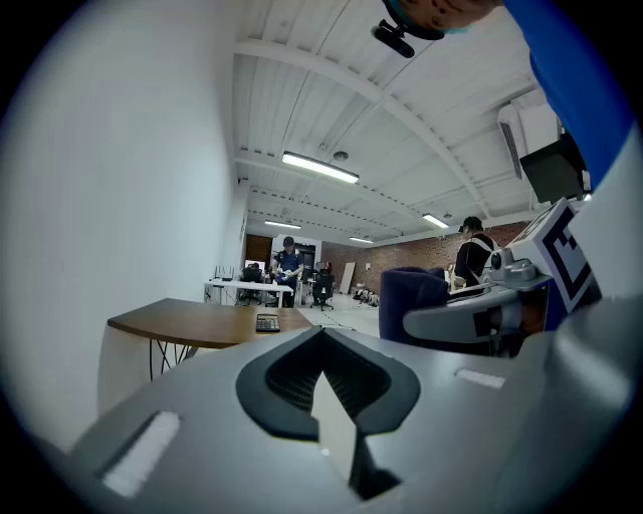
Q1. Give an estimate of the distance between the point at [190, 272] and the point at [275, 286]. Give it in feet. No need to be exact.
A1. 4

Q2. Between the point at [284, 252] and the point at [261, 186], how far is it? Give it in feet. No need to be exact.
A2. 6

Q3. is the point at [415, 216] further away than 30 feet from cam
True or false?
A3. false

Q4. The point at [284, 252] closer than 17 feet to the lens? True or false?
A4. true

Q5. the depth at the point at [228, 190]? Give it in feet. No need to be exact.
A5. 7

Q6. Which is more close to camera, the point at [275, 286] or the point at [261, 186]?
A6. point at [275, 286]

